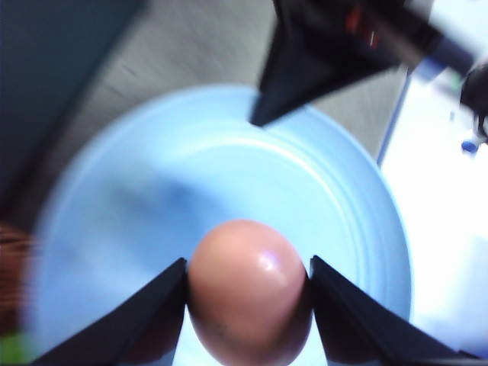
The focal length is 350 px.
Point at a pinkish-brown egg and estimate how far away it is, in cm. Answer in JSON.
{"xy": [249, 306], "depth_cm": 9.6}
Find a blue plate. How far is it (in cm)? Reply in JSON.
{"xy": [181, 165], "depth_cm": 21.9}
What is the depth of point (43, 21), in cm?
31.9
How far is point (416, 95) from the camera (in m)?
0.375
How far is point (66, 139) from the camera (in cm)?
30.1
